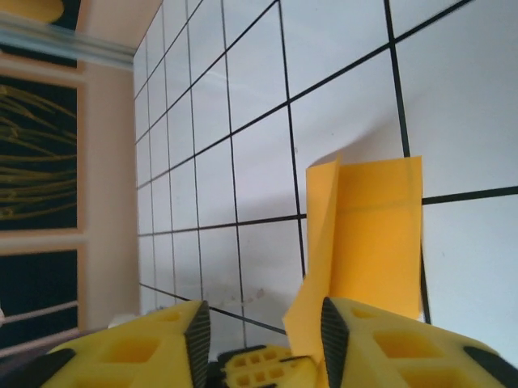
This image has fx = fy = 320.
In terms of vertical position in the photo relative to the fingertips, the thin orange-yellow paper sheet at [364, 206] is further up.
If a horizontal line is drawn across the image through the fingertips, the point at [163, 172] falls above it.
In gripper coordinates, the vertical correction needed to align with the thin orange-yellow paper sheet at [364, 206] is 2.8 cm down.
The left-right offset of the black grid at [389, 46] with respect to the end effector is 7.9 cm to the right.
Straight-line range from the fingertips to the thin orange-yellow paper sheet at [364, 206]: 14.2 cm.
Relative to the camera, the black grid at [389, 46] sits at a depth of 19.8 cm.
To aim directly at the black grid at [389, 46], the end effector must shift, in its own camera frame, up.
